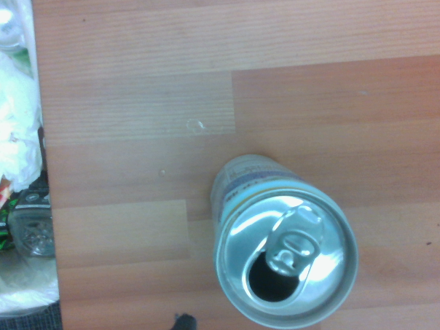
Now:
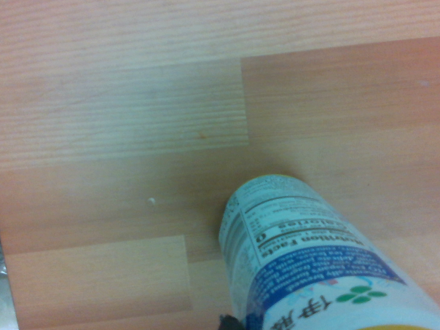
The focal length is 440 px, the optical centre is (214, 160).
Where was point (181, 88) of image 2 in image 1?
[188, 91]
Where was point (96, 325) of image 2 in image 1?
[117, 267]
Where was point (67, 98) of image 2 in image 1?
[107, 95]
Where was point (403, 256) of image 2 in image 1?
[351, 223]
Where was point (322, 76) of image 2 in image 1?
[289, 86]
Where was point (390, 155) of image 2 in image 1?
[340, 145]
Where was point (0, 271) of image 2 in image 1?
[33, 251]
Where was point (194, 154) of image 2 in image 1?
[196, 138]
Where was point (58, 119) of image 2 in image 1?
[100, 110]
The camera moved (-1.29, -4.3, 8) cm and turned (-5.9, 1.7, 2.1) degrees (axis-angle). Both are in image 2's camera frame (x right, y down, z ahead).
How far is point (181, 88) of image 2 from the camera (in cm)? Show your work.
Same point in image 1: (188, 91)
Lens distortion: small
Without the rotation = (188, 91) rotated by (5.9, -1.7, -2.1) degrees = (171, 45)
Shift in y = 45 − 88 = -43 px
Pixels from centre = 45 − 160 = -115 px
Depth = (focal length × move down − pixels from centre × move ahead) / shift = (440 × (-4.3) − (-115) × 8) / (-43) = (-1892 − (-920)) / (-43) = -972 / (-43) = 22.6 cm
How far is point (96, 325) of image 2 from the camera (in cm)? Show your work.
Same point in image 1: (117, 267)
Lens distortion: small
Without the rotation = (117, 267) rotated by (5.9, -1.7, -2.1) degrees = (108, 224)
Shift in y = 224 − 325 = -101 px
Pixels from centre = 224 − 160 = 64 px
Depth = (focal length × move down − pixels from centre × move ahead) / shift = (440 × (-4.3) − 64 × 8) / (-101) = (-1892 − 512) / (-101) = -2404 / (-101) = 23.8 cm
